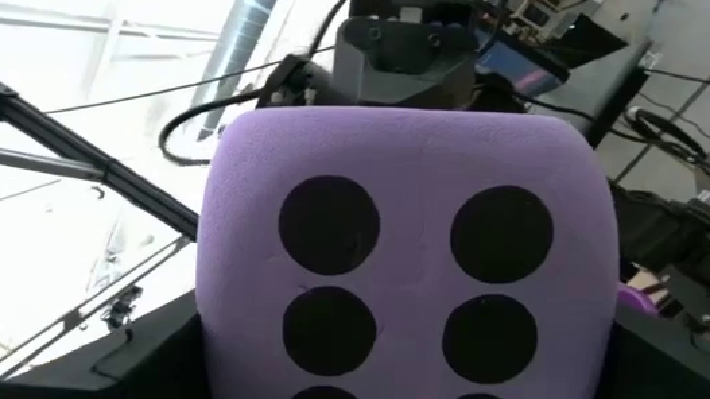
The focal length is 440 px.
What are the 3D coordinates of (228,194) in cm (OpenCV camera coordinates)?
(-2.2, -0.1, 7.5)

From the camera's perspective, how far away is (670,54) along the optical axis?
304.7cm

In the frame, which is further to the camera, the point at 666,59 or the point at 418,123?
the point at 666,59

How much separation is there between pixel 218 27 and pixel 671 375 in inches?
157.82

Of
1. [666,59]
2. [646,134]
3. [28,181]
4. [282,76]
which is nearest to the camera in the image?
[282,76]

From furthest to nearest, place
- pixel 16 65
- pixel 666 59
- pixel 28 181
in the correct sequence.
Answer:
pixel 666 59 > pixel 28 181 > pixel 16 65

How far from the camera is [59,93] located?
2594 mm

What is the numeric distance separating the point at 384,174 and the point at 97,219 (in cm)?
412.3

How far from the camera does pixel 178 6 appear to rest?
3.070 meters

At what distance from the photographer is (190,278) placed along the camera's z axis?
16.976 feet

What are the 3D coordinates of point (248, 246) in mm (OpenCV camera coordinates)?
(-18, 8, 75)

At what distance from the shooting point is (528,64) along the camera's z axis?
0.783 m

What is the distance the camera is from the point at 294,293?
0.248ft

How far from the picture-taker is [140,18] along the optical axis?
9.323 ft

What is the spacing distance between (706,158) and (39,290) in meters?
4.100

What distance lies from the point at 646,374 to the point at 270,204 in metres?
0.068

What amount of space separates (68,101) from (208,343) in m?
3.187

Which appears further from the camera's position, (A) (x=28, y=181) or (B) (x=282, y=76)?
(A) (x=28, y=181)

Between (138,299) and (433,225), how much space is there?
17.635 feet

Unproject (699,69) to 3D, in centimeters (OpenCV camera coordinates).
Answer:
(204.1, -76.8, 262.3)

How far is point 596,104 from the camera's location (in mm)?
925

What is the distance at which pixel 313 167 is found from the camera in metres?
0.074

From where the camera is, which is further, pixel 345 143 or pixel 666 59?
pixel 666 59
